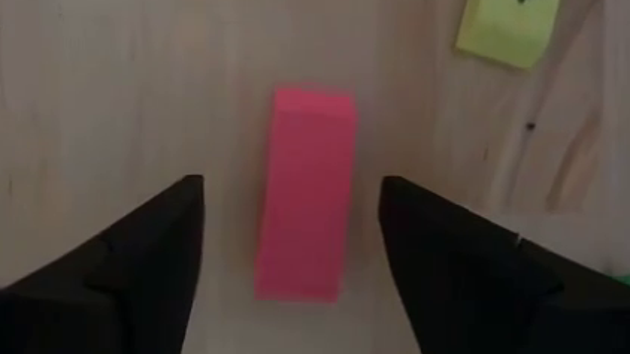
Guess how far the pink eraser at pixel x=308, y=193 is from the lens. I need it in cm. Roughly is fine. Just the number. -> 11
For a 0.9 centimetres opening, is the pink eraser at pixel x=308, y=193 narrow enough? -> No
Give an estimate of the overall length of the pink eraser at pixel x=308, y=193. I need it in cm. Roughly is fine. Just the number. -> 5
